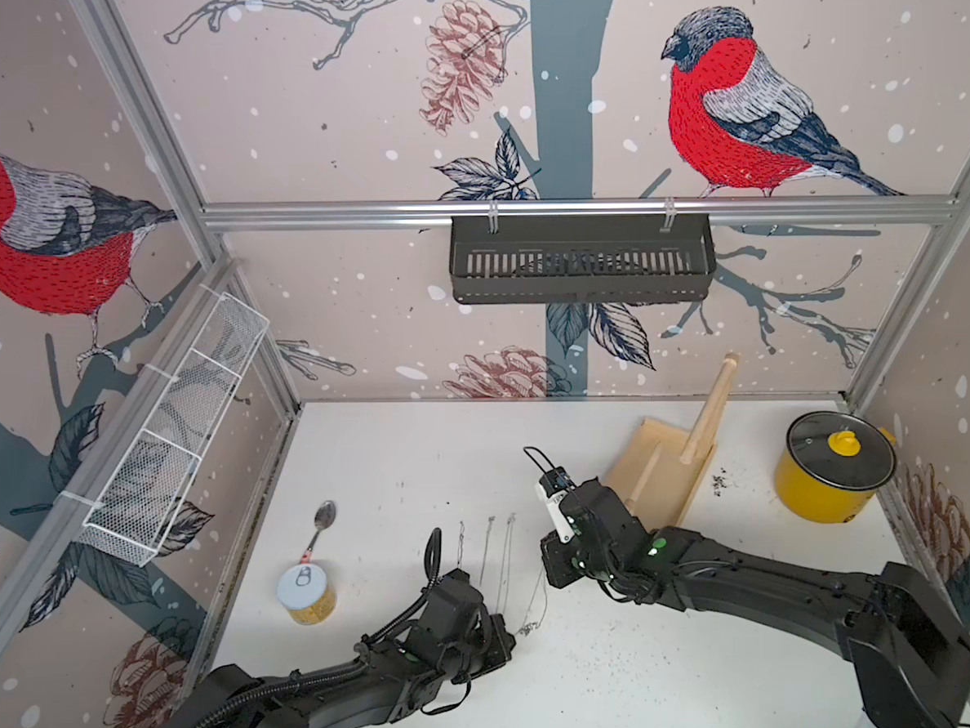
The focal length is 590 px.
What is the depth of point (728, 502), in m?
1.071
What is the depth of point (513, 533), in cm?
103.3
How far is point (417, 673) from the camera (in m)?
0.648
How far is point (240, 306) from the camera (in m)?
0.940
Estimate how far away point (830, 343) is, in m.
1.176
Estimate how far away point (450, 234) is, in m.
0.907
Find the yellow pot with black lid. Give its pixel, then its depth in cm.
(833, 463), 97.1 cm
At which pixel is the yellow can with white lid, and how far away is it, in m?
(303, 590), 0.907 m
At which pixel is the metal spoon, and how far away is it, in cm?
(325, 514), 103.5 cm
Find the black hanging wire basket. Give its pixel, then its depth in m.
(546, 258), 1.069 m
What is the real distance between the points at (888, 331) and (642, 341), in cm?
45.7
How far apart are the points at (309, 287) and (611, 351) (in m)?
0.581
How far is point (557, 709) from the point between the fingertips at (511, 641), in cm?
11.7
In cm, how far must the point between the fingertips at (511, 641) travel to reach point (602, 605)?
15.6
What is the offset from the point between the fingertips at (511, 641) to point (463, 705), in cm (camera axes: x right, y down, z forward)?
-5.4, 3.5, -14.3
